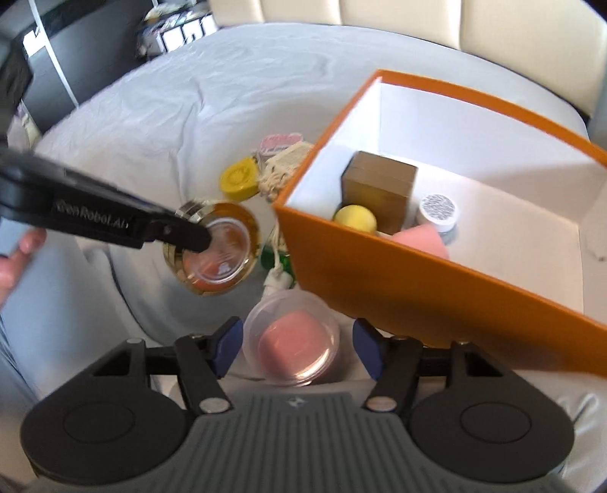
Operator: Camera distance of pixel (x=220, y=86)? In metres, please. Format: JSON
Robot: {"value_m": 0.578}
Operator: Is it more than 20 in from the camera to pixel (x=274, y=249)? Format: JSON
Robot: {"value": false}
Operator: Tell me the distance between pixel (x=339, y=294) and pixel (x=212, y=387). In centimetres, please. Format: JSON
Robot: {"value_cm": 14.9}
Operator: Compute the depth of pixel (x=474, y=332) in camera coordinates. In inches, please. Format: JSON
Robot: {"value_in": 5.9}
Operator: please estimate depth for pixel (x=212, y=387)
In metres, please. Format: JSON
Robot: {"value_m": 0.064}
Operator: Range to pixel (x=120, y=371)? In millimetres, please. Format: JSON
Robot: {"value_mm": 69}
